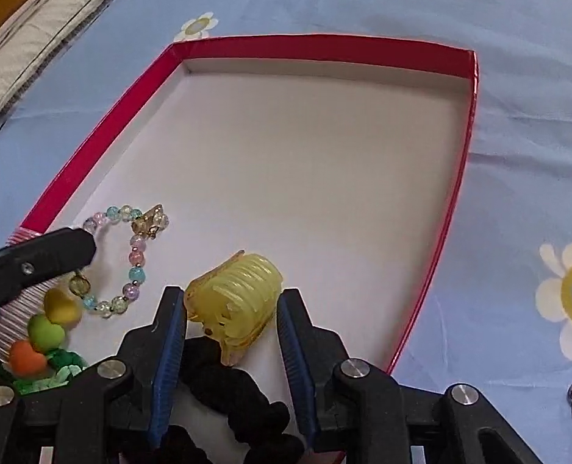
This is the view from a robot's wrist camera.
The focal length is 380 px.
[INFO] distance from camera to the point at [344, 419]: 7.3cm.
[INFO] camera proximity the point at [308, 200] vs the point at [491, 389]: The point at [491, 389].
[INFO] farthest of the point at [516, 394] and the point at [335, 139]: The point at [335, 139].
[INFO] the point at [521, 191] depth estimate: 13.8cm.
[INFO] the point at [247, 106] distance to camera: 21.7cm.
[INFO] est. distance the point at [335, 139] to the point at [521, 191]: 9.4cm.
